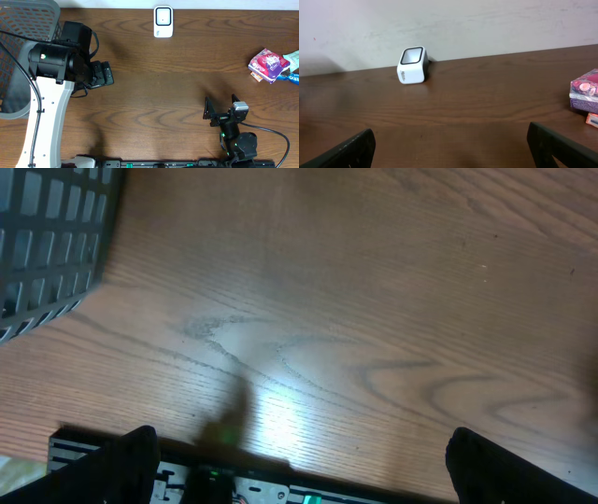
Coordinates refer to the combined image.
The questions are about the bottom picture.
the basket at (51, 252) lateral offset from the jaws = 18.9 centimetres left.
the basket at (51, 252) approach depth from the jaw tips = 16.2 centimetres.
